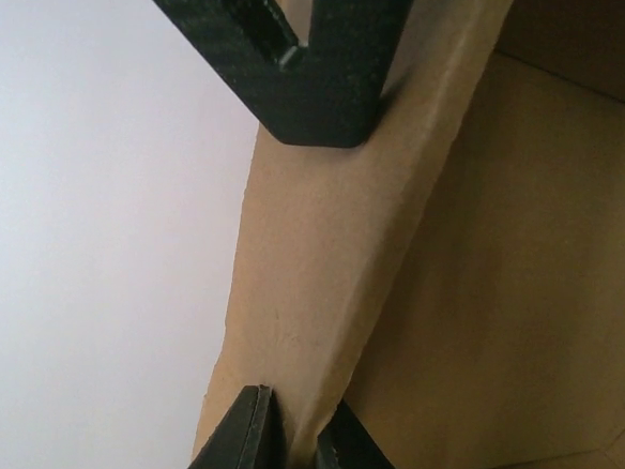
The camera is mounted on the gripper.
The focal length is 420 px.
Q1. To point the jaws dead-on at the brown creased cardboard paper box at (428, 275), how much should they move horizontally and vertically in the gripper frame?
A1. 4.6 cm to the right / 0.7 cm up

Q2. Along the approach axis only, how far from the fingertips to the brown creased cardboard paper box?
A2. 5.1 cm

